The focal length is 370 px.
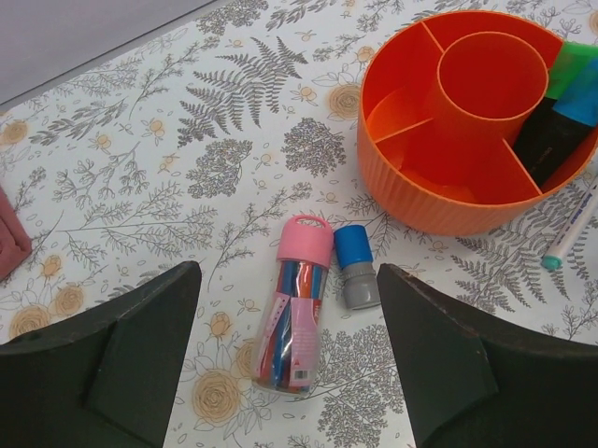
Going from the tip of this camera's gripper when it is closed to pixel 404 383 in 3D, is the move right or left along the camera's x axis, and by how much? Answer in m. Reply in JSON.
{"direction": "right", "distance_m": 0.038}

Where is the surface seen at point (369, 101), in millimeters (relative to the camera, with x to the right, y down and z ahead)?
(62, -101, 292)

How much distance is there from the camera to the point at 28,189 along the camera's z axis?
0.367 m

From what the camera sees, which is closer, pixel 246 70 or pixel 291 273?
pixel 291 273

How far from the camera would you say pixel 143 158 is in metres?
0.362

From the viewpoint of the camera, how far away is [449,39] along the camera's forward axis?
27.0 cm

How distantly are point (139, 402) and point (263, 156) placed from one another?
278 mm

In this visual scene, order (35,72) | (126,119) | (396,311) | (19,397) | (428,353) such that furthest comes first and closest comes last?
(35,72) > (126,119) > (396,311) > (428,353) > (19,397)

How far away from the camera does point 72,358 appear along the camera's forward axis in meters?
0.066

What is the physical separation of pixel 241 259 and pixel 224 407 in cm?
11.9

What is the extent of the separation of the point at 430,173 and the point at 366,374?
0.533ft

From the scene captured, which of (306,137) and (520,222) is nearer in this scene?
(520,222)

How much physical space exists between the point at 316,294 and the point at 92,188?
24.7 cm

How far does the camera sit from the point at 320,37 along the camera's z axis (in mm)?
381

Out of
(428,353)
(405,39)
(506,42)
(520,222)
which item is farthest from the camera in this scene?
(520,222)

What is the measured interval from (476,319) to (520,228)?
0.854 ft

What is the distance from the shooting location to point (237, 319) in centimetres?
30.6

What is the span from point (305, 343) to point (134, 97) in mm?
308

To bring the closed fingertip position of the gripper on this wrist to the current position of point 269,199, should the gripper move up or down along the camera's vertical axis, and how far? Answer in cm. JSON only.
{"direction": "up", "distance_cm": 4.4}

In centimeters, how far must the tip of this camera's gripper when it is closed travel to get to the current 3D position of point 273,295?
13.3

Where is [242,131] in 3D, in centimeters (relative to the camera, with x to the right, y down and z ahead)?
(-4.8, -9.4, 35.8)

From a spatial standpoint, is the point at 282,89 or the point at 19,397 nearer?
the point at 19,397

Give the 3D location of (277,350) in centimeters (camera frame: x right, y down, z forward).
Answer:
(-1.0, 8.5, 25.4)

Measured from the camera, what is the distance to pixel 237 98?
0.370 meters

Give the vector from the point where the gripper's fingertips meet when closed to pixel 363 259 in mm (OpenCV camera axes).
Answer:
(56, 6, 134)

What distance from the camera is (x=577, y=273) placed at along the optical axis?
0.287m

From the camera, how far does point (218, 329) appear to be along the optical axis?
305 millimetres
